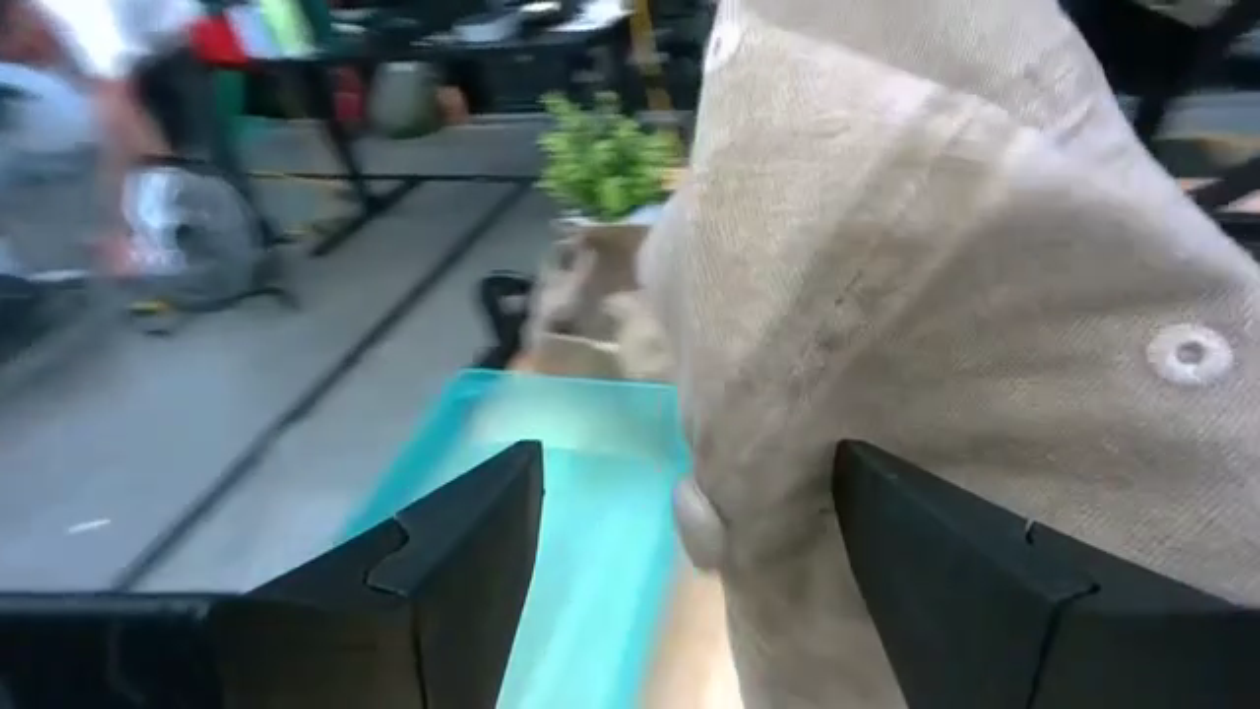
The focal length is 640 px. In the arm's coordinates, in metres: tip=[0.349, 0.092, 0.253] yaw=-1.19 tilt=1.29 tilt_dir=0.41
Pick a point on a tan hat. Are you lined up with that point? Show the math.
Tan hat: at (947, 284)
Where the gripper would land, going straight down: (695, 471)
Error right in the picture ≈ 0.039 m
Error up in the picture ≈ 0.003 m
Picture right, in the arm's axes = (cos(yaw), sin(yaw)) = (cos(-1.19), sin(-1.19)) = (0.372, -0.928)
Picture up, in the arm's axes = (-sin(yaw), cos(yaw)) = (0.928, 0.372)
Move = error right · picture right + error up · picture up = 0.039 · (0.372, -0.928) + 0.003 · (0.928, 0.372) = (0.017, -0.035) m
New position = tip + move = (0.349, 0.092) + (0.017, -0.035) = (0.366, 0.057) m
Distance to move = √(0.017² + (-0.035)²) = 0.039 m
Lined up (within 0.02 m)? 0.039 ≥ 0.02, so no
